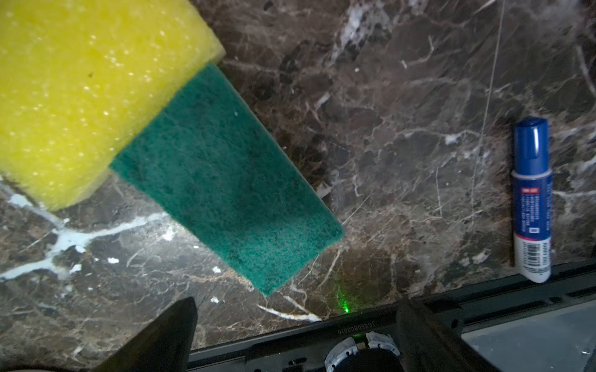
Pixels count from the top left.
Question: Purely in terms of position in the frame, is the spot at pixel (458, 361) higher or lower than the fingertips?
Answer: lower

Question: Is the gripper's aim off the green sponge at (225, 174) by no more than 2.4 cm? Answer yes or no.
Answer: no

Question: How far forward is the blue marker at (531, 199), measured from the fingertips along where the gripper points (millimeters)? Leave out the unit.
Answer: 67

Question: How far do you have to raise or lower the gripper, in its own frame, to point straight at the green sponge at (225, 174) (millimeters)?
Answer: 44 up

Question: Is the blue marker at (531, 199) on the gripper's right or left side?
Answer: right

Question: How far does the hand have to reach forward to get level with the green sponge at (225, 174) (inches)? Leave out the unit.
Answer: 1.8

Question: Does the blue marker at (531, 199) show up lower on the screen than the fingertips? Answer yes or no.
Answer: no

